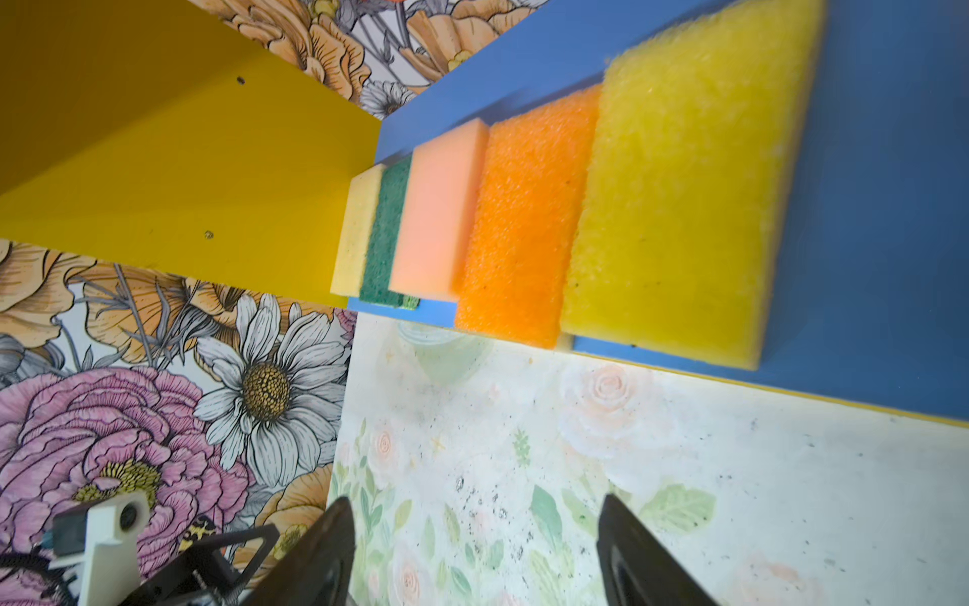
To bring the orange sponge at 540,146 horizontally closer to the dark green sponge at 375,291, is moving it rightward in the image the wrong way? Yes.
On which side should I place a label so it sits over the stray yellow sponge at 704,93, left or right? Right.
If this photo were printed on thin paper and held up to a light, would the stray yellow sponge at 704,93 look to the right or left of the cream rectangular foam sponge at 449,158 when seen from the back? Left.
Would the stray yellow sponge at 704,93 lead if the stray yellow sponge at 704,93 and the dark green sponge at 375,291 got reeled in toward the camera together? Yes.
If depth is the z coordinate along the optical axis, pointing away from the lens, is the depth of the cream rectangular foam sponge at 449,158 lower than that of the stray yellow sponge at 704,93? No.
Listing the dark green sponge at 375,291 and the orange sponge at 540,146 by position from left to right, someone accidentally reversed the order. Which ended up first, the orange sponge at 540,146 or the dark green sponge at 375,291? The orange sponge.
